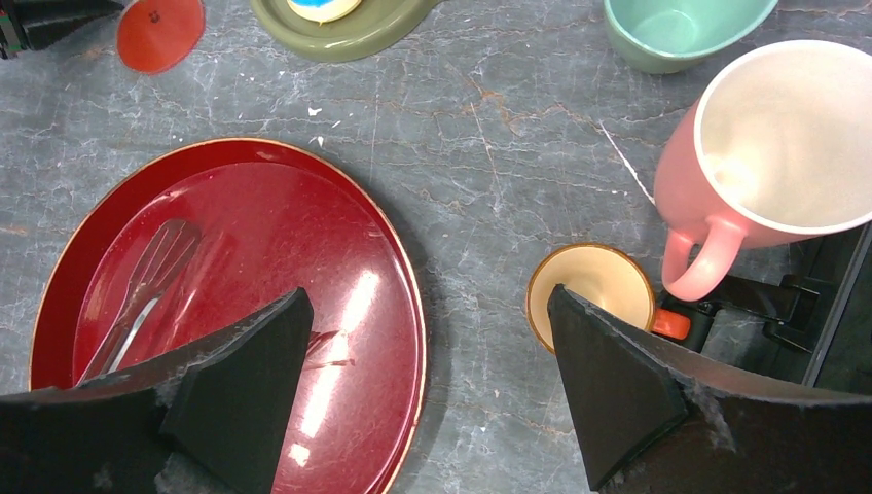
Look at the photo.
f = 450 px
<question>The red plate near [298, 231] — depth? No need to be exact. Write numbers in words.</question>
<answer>three hundred twenty-five millimetres</answer>
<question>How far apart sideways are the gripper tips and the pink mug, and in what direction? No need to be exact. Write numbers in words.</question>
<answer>one hundred ninety-three millimetres to the right</answer>
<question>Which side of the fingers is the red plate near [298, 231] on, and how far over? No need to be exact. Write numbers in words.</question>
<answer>ninety-seven millimetres to the left</answer>
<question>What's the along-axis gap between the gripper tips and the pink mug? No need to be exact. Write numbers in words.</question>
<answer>one hundred eleven millimetres</answer>
